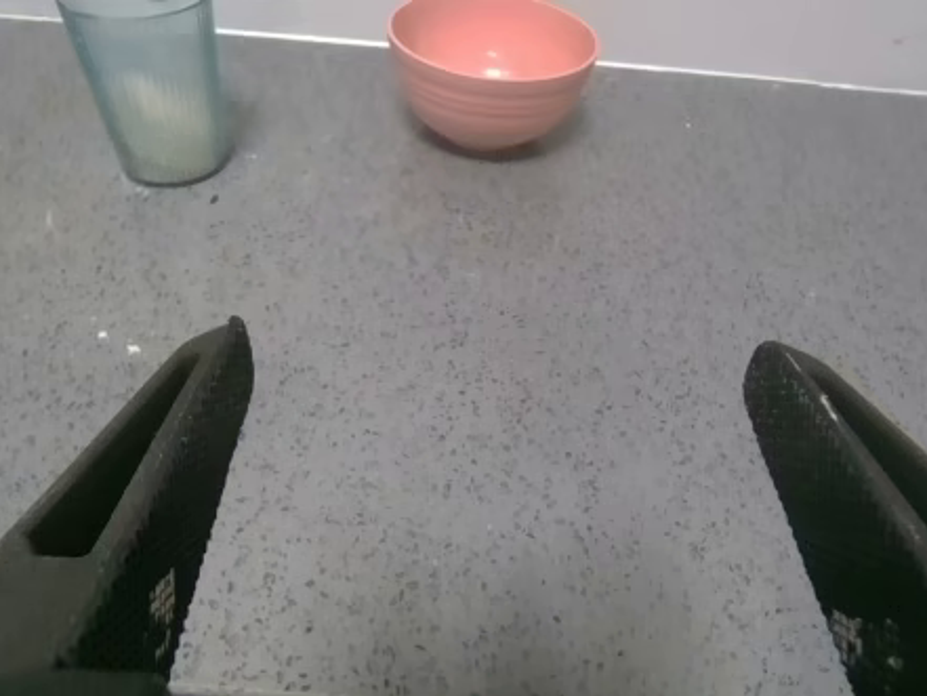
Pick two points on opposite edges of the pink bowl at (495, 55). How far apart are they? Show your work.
Physical size ≈ 12.2 cm
Edge pixels: (400, 75), (587, 75)
Apparent size = 587 - 400 = 187 px
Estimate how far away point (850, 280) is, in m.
0.424
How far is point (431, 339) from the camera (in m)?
0.367
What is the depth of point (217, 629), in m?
0.256
